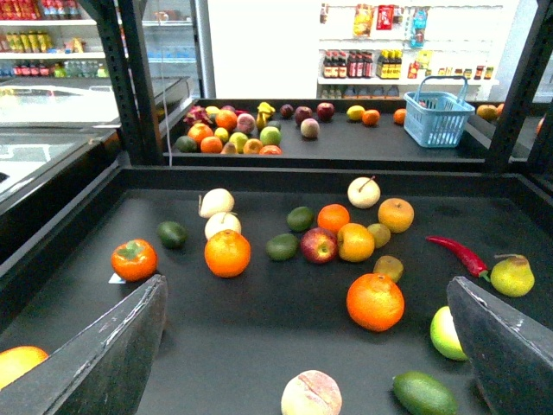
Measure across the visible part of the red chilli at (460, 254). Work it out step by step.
True span ~ 14.6 cm
Endpoints: (438, 236), (487, 275)
Apparent span = sqrt((487 - 438)**2 + (275 - 236)**2) = 63 px
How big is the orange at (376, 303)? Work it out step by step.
True span ~ 9.7 cm
Endpoints: (355, 280), (394, 324)
Apparent span = sqrt((394 - 355)**2 + (324 - 280)**2) = 59 px
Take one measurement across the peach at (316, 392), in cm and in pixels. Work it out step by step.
True span ~ 7.6 cm
Endpoints: (283, 392), (340, 392)
Apparent span = 340 - 283 = 57 px
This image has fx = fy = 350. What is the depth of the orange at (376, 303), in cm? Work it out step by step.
Depth = focal length * true span / apparent span = 350 * 9.7 / 59 = 57.5 cm
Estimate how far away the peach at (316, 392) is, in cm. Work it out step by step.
Depth = focal length * true span / apparent span = 350 * 7.6 / 57 = 46.7 cm
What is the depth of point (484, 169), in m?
1.060
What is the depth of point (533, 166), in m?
1.022
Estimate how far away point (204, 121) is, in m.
1.595
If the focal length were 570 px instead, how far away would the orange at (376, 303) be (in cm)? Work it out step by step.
Depth = focal length * true span / apparent span = 570 * 9.7 / 59 = 93.7 cm
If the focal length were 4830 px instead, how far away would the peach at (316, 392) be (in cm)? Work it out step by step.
Depth = focal length * true span / apparent span = 4830 * 7.6 / 57 = 644.0 cm
